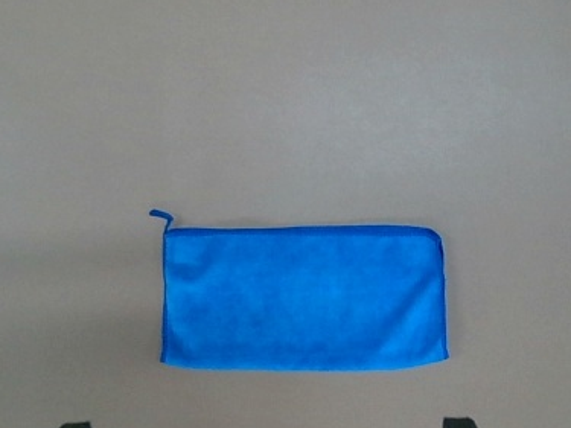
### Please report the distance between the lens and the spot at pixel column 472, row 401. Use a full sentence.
The camera is separated from the spot at pixel column 472, row 401 by 24.5 inches.

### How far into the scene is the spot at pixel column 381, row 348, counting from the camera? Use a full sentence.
Looking through the camera, the spot at pixel column 381, row 348 is about 24.3 inches away.

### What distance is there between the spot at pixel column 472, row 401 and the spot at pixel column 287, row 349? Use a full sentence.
The distance of the spot at pixel column 472, row 401 from the spot at pixel column 287, row 349 is about 8.2 inches.

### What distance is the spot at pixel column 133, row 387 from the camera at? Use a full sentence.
Measured from the camera, the spot at pixel column 133, row 387 is 24.9 inches away.

